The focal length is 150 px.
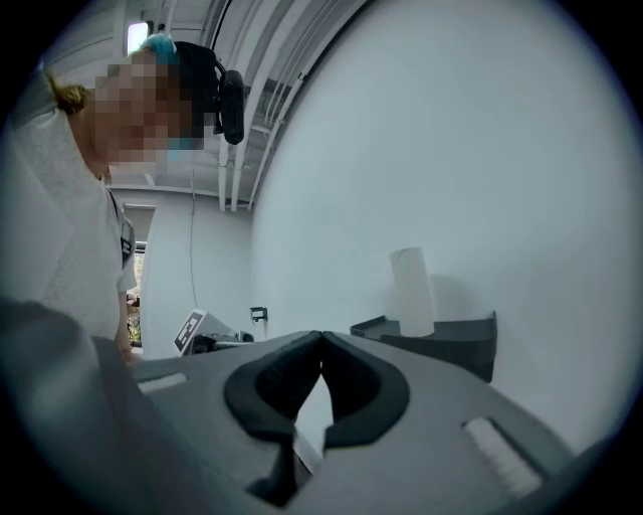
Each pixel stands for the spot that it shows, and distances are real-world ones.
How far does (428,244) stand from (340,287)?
240 mm

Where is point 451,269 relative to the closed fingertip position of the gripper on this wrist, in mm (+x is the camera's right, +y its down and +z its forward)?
(196, -35, 76)

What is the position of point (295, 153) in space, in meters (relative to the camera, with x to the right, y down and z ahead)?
(-0.153, -0.609, 0.791)

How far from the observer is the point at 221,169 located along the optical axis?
144.3cm

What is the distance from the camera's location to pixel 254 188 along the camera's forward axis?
5.962ft

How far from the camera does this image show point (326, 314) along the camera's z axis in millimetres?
443

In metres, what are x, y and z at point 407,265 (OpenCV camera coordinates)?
(0.100, 0.010, 0.165)

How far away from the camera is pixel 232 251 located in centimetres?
214.8

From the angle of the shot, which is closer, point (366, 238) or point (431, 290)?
point (431, 290)

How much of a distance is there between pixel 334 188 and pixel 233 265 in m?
2.178

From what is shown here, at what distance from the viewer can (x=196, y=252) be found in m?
1.867

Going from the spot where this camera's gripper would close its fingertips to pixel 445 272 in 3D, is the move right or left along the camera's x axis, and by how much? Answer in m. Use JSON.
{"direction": "right", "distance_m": 0.191}

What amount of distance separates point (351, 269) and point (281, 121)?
1429mm

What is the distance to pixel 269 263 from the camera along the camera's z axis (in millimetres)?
1079

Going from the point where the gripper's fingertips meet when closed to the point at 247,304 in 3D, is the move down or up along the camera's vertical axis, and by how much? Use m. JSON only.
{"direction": "down", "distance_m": 0.644}

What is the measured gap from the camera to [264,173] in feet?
5.480

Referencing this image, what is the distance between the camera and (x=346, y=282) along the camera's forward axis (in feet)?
1.240

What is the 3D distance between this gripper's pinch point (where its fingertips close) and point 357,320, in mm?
265

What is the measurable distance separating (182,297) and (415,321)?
100.56 inches

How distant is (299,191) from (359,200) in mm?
411

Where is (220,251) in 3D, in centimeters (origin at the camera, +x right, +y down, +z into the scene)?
(-153.1, -7.2, 205.4)

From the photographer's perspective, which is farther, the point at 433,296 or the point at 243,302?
the point at 243,302

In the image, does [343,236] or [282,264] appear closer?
[343,236]

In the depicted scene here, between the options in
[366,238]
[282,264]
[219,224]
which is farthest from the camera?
[219,224]

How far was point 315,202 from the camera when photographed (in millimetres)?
534

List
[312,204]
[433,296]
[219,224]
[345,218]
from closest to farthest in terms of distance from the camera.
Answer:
[433,296], [345,218], [312,204], [219,224]

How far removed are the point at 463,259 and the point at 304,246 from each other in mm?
497
